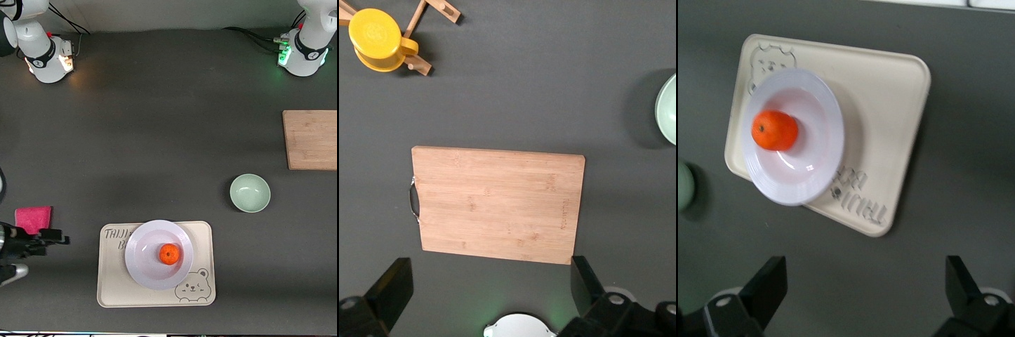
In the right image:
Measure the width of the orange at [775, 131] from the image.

0.073m

